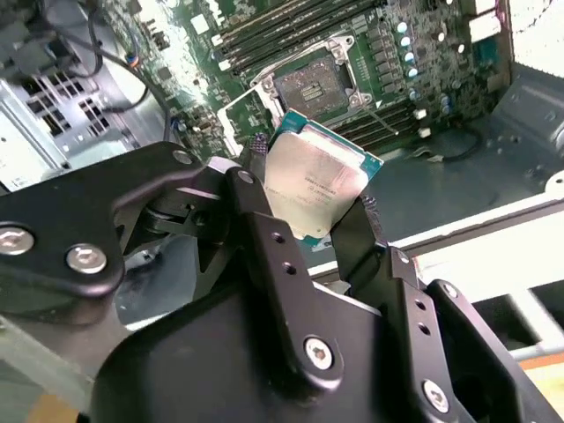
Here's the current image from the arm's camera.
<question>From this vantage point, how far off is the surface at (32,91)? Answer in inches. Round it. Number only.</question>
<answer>11</answer>
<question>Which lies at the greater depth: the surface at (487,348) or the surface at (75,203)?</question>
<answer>surface at (487,348)</answer>
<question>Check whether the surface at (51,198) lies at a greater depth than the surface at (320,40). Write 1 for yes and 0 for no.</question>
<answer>0</answer>
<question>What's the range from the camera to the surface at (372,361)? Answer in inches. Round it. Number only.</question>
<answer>3</answer>
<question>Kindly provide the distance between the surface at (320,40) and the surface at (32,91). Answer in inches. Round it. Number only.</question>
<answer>10</answer>
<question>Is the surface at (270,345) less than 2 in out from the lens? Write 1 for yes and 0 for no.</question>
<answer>0</answer>
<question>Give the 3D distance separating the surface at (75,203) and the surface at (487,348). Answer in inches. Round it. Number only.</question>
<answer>4</answer>
